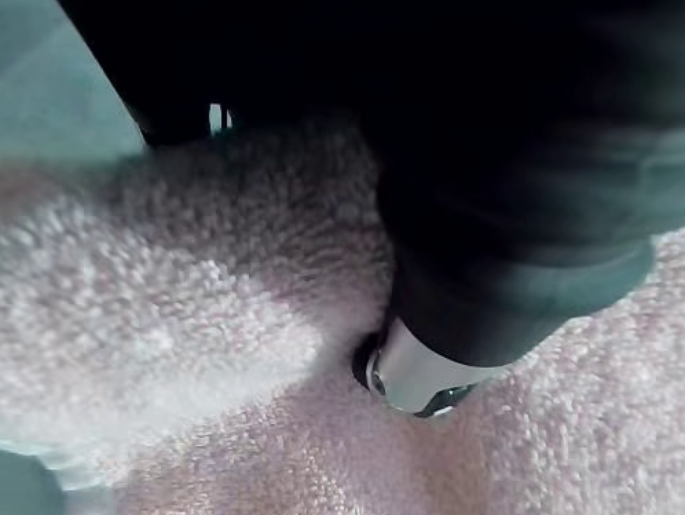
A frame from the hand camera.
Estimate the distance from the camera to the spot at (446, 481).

12.0 centimeters

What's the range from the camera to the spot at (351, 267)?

9.7 centimeters

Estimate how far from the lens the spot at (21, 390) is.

11.5 centimeters

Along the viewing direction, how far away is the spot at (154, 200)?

10.2 centimeters

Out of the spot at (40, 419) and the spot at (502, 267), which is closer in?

the spot at (502, 267)

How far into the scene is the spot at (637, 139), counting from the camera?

5.2 centimeters

